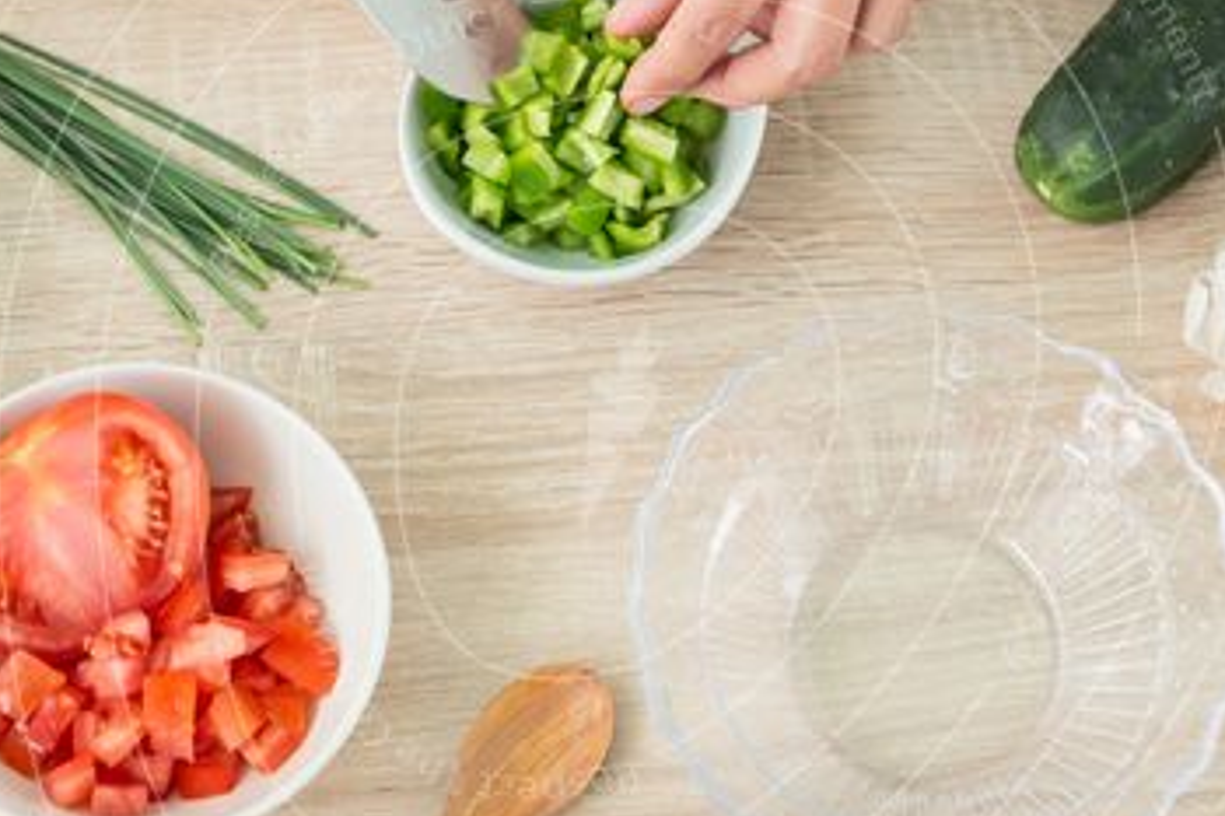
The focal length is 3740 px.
Tell me the distance from the viewpoint to the white bowl located at (285, 520). Answer: 1.067 m
How far is the glass bowl located at (936, 607) away from the white bowl located at (285, 520)? Answer: 0.193 m
